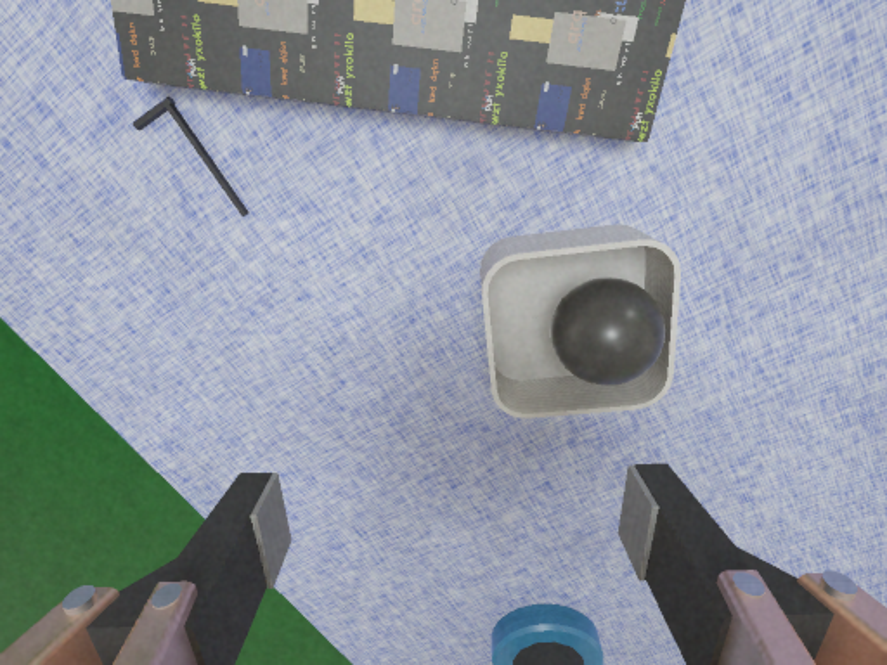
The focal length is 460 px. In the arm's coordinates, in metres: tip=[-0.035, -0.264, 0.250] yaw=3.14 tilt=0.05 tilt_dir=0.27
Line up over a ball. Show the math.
Ball: at (607, 331)
Going straight down, the gripper lands at: (461, 294)
Offset right in the image ≈ 0.068 m
Offset up in the image ≈ 0.000 m
Image right, in the arm's axes = (cos(yaw), sin(yaw)) = (cos(3.14), sin(3.14)) = (-1.000, 0.002)
Image up, in the arm's axes = (-sin(yaw), cos(yaw)) = (-0.002, -1.000)
Move = offset right × image right + offset up × image up = 0.068 × (-1.000, 0.002) + 0.000 × (-0.002, -1.000) = (-0.068, 0.000) m
Goal = tip + move = (-0.035, -0.264) + (-0.068, 0.000) = (-0.103, -0.264) m
Distance to move = √((-0.068)² + 0.000²) = 0.068 m
Lined up already (within 0.02 m)? 0.068 ≥ 0.02, so no
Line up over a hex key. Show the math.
Hex key: at (194, 142)
Going straight down, the gripper lands at: (461, 294)
Offset right in the image ≈ -0.139 m
Offset up in the image ≈ 0.087 m
Image right, in the arm's axes = (cos(yaw), sin(yaw)) = (cos(3.14), sin(3.14)) = (-1.000, 0.002)
Image up, in the arm's axes = (-sin(yaw), cos(yaw)) = (-0.002, -1.000)
Move = offset right × image right + offset up × image up = -0.139 × (-1.000, 0.002) + 0.087 × (-0.002, -1.000) = (0.139, -0.087) m
Goal = tip + move = (-0.035, -0.264) + (0.139, -0.087) = (0.104, -0.351) m
Distance to move = √(0.139² + (-0.087)²) = 0.164 m
Lined up already (within 0.02 m)? 0.164 ≥ 0.02, so no
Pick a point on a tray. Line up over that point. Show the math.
Tray: at (536, 300)
Going straight down, the gripper lands at: (461, 294)
Offset right in the image ≈ 0.043 m
Offset up in the image ≈ -0.003 m
Image right, in the arm's axes = (cos(yaw), sin(yaw)) = (cos(3.14), sin(3.14)) = (-1.000, 0.002)
Image up, in the arm's axes = (-sin(yaw), cos(yaw)) = (-0.002, -1.000)
Move = offset right × image right + offset up × image up = 0.043 × (-1.000, 0.002) + (-0.003) × (-0.002, -1.000) = (-0.043, 0.003) m
Goal = tip + move = (-0.035, -0.264) + (-0.043, 0.003) = (-0.078, -0.261) m
Distance to move = √((-0.043)² + 0.003²) = 0.043 m
Lined up already (within 0.02 m)? 0.043 ≥ 0.02, so no
